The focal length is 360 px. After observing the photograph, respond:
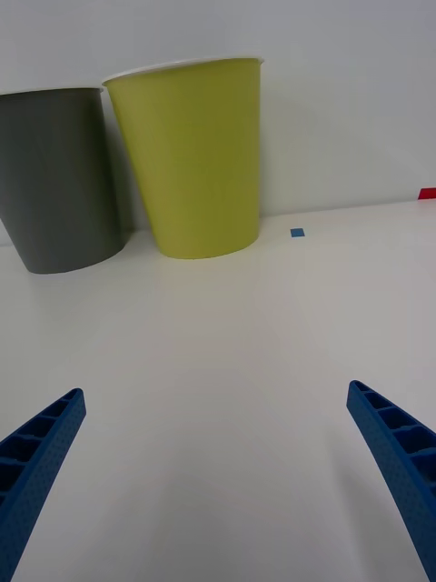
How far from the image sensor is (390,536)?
0.523 ft

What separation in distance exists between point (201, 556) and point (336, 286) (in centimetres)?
27.8

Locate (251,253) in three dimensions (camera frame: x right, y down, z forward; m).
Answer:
(0.047, -0.052, 0.486)

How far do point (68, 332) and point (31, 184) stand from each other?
21.6 centimetres

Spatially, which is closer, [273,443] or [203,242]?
[273,443]

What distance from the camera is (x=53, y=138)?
1.418 ft

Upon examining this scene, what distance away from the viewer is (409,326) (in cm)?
29.5

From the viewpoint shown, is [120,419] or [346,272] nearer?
[120,419]

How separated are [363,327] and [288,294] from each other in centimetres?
9.0

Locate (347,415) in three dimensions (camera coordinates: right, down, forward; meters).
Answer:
(0.082, 0.078, 0.223)

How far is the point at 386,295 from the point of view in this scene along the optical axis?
1.128ft

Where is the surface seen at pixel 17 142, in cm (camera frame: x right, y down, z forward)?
(-23.8, -17.8, 42.1)

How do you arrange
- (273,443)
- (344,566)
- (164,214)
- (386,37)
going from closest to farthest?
(344,566), (273,443), (164,214), (386,37)

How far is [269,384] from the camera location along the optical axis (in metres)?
0.26

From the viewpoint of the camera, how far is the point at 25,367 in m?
0.31

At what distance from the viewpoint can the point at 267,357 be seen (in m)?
0.28

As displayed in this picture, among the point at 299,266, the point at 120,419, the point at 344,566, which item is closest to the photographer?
the point at 344,566

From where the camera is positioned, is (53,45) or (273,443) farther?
(53,45)

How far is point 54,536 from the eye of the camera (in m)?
0.18

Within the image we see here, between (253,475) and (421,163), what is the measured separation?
594 millimetres

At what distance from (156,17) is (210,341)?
0.48 metres

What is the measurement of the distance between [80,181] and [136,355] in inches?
11.17

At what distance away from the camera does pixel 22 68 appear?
0.53 meters
